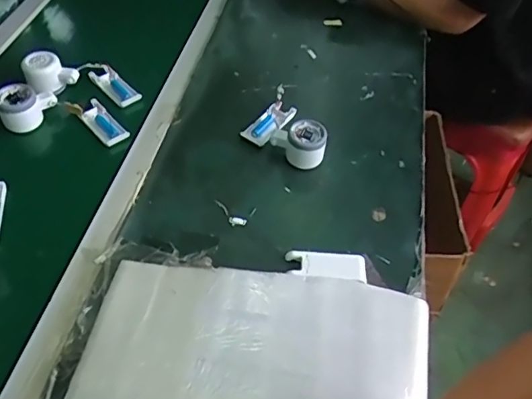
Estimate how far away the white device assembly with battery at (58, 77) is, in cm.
85.7
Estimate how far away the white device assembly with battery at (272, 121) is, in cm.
81.0
